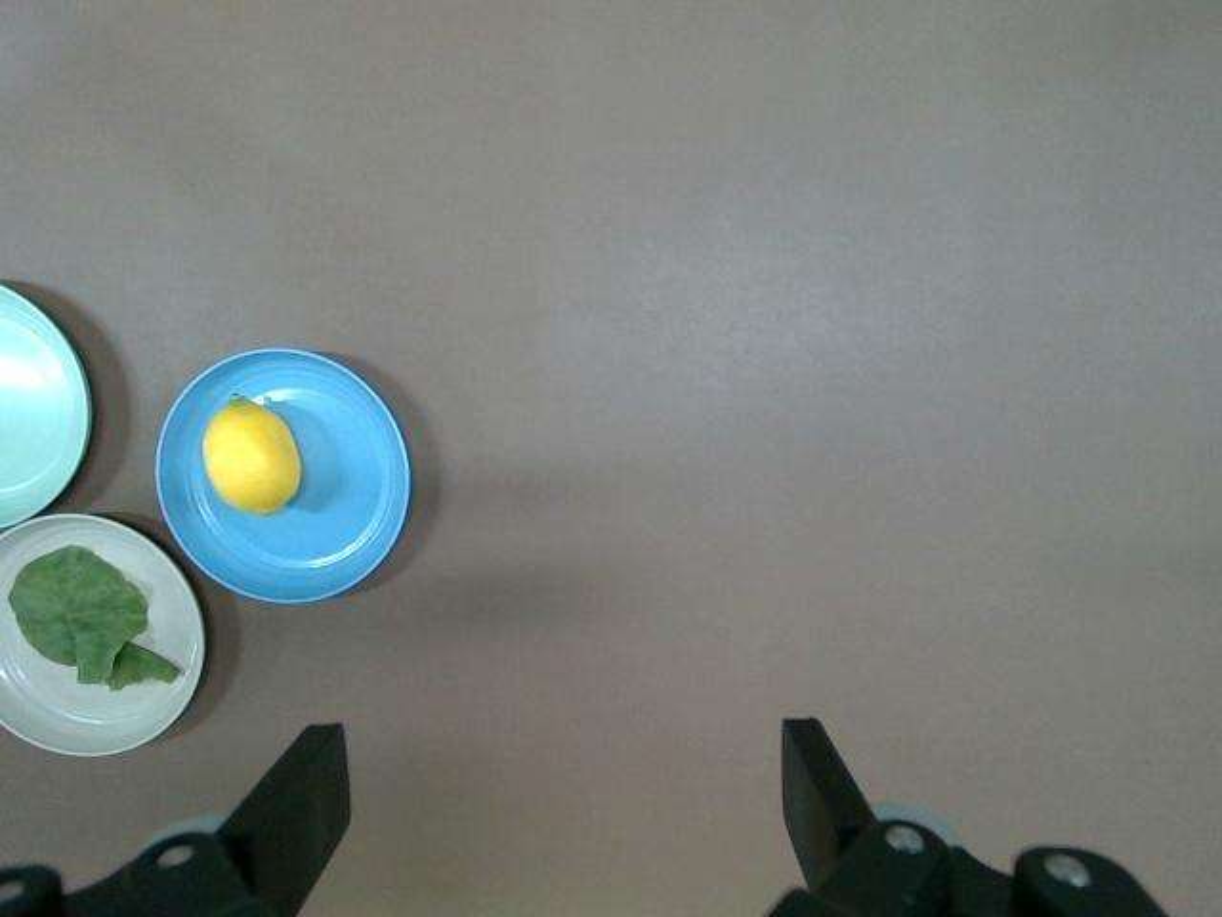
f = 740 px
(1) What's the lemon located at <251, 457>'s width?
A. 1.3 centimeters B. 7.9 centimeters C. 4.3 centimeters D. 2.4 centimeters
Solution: B
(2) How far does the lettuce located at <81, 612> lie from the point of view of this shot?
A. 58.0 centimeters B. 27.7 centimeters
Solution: A
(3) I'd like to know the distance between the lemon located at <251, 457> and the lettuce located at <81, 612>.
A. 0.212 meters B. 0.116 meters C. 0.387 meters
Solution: A
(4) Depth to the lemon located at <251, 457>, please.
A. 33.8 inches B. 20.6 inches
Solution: B
